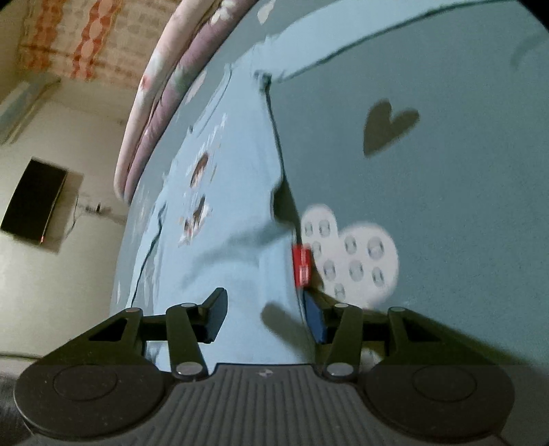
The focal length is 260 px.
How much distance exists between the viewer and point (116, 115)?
222.8cm

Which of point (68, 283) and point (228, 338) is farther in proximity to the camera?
point (68, 283)

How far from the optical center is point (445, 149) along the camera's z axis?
0.095 meters

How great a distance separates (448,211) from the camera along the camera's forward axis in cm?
9.1

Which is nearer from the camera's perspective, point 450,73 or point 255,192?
point 450,73

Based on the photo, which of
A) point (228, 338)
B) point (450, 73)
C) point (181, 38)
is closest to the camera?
point (450, 73)

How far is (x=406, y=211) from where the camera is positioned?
110 millimetres

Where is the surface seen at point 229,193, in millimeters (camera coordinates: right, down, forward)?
(-39, -45, 267)

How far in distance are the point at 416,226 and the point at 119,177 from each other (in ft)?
5.373

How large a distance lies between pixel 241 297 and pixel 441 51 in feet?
0.765

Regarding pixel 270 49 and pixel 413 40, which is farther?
pixel 270 49

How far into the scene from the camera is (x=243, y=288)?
0.674 feet

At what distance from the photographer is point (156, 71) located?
76.7cm

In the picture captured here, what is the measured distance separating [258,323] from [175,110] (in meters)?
1.027

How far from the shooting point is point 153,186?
2.568 feet

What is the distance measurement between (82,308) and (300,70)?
2.023m

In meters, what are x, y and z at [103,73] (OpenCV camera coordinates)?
(-1.677, -1.674, 1.820)

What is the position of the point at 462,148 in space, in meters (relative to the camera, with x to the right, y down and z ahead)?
(0.091, -0.040, 0.087)

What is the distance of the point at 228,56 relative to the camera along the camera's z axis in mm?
508

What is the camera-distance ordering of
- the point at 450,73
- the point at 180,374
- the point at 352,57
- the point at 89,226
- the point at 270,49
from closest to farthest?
the point at 180,374
the point at 450,73
the point at 352,57
the point at 270,49
the point at 89,226

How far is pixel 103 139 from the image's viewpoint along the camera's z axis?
6.674 feet

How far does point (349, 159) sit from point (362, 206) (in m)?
0.034

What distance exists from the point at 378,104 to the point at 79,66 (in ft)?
9.842
